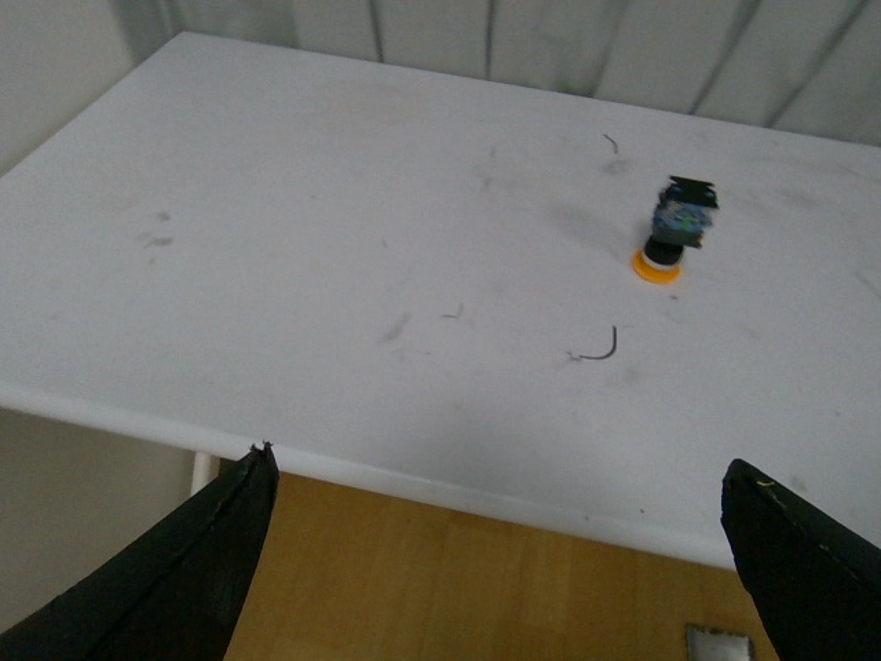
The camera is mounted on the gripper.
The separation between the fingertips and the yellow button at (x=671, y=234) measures 35.1 centimetres.
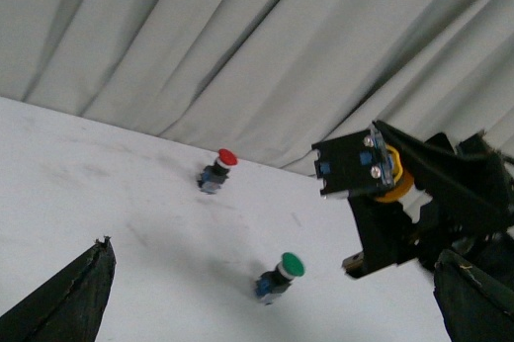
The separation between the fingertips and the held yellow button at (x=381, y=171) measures 11.8 centimetres.
